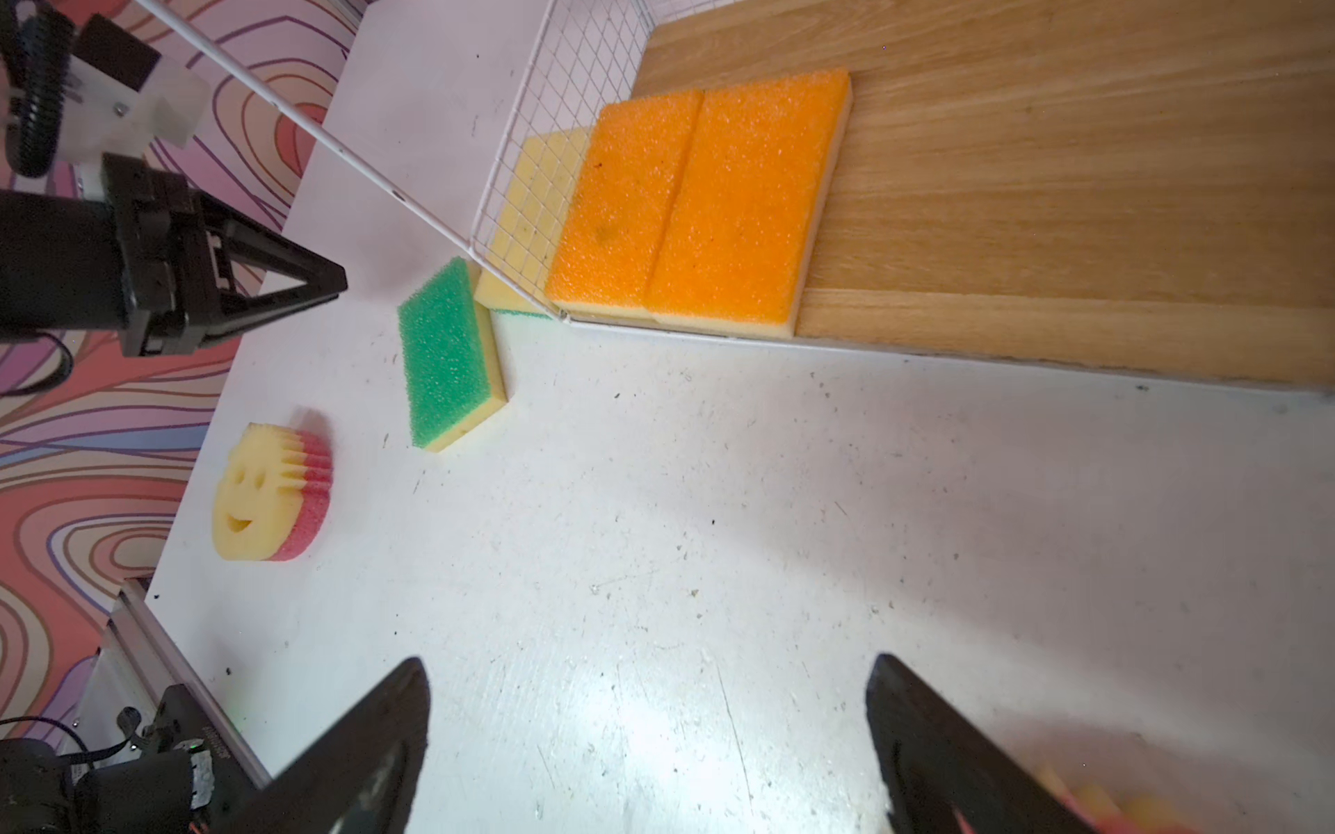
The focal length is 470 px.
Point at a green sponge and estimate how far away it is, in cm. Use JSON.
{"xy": [452, 366], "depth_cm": 31.1}
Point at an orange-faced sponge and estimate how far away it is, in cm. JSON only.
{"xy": [730, 273], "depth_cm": 21.2}
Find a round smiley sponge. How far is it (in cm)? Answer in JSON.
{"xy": [271, 502], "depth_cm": 35.0}
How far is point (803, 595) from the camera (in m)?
0.20
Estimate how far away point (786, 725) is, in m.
0.19
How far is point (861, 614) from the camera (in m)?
0.18
